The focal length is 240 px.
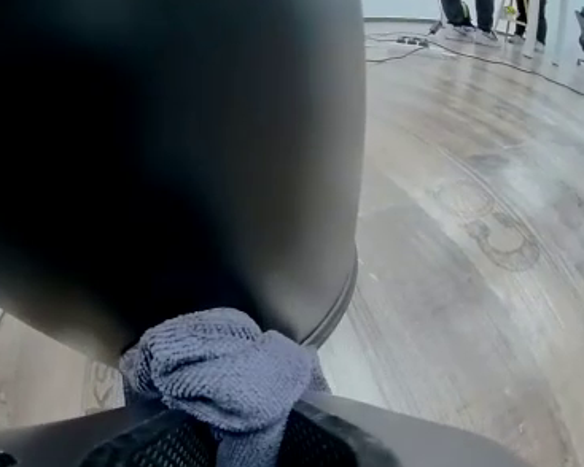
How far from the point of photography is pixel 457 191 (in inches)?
8.50

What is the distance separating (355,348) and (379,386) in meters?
0.024

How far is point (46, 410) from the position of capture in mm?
93

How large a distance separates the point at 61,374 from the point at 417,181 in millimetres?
363

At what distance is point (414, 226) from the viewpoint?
0.620 ft

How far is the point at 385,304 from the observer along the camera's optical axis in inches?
5.71

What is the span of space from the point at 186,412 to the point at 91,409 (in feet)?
0.402

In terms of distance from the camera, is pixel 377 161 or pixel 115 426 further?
pixel 377 161

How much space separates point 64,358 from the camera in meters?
0.127

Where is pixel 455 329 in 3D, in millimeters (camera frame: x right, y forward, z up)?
(100, 128, -53)

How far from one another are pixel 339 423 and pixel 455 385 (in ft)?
0.287

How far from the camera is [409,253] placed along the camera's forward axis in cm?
17.1

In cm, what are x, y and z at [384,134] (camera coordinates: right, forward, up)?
(12.0, 30.7, 12.8)

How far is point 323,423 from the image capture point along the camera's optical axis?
63 millimetres

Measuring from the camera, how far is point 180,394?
62 mm

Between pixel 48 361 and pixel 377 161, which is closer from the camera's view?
pixel 48 361

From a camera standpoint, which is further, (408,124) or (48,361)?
(408,124)

